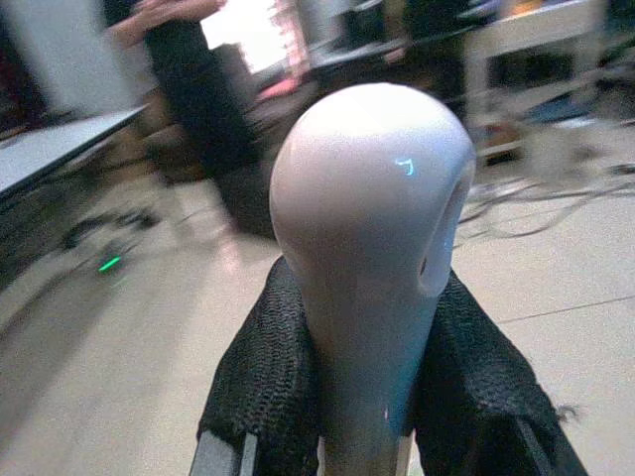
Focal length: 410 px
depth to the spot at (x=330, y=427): 7 cm
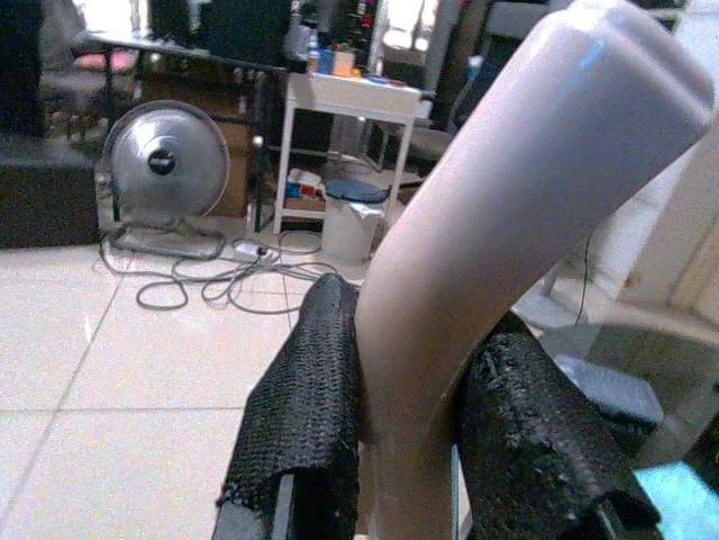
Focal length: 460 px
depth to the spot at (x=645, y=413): 61 cm
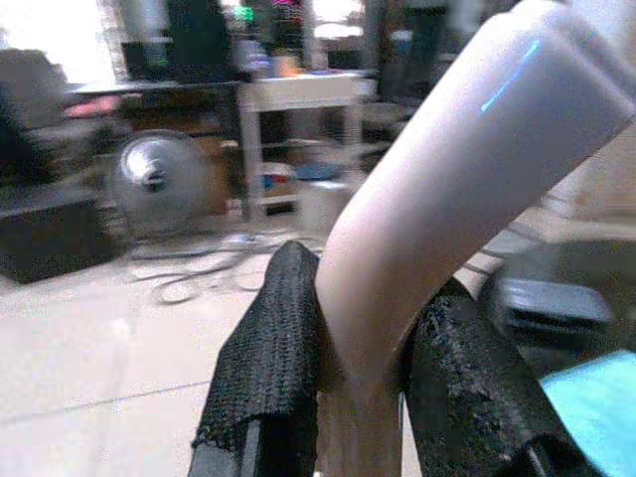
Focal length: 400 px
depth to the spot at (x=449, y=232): 6 cm
